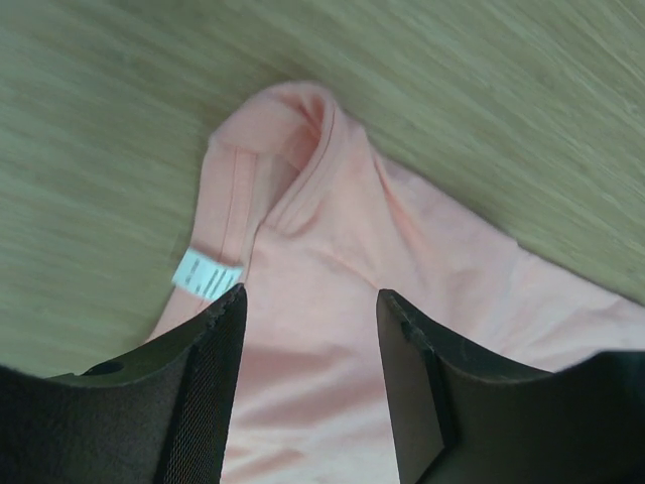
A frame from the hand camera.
### If you had to move the white label by hand to line it up with the gripper, which sideways direction in the image would you move it?
right

### Is the collar left or right of the fingertips from this viewpoint?
left

### The direction from the collar to the white label in the image: down or up?
down

